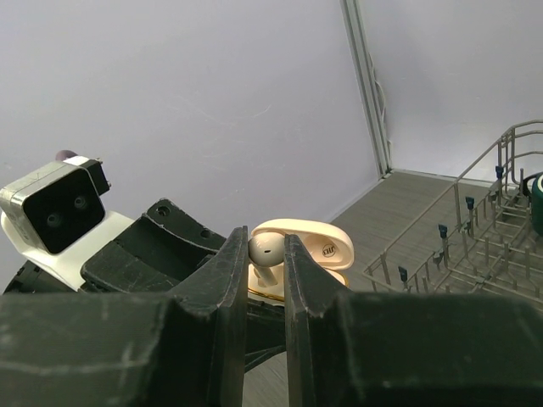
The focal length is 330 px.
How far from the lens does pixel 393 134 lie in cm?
90.3

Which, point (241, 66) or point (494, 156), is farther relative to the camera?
point (494, 156)

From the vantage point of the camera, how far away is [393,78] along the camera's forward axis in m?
0.80

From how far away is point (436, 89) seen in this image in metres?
0.73

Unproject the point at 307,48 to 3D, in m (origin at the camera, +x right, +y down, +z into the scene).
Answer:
(0.077, -0.342, 0.733)

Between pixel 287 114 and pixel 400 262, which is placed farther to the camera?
pixel 287 114

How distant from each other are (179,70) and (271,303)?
1.791ft

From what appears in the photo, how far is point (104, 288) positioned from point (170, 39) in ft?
1.74

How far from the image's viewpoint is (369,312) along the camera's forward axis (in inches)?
1.27

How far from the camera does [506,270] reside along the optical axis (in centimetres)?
49.9

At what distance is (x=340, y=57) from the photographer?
0.79 metres

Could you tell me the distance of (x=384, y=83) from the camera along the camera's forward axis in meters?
0.83

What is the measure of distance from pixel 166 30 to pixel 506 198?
2.214 ft

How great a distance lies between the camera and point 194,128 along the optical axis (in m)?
0.64

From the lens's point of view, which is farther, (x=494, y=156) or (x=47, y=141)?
(x=494, y=156)

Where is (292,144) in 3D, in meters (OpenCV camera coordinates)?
(0.045, -0.135, 0.771)

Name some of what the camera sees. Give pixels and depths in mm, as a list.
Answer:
- cream earbud (266, 251): 142 mm
- open case (314, 245): 156 mm

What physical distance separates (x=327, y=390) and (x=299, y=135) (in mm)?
756
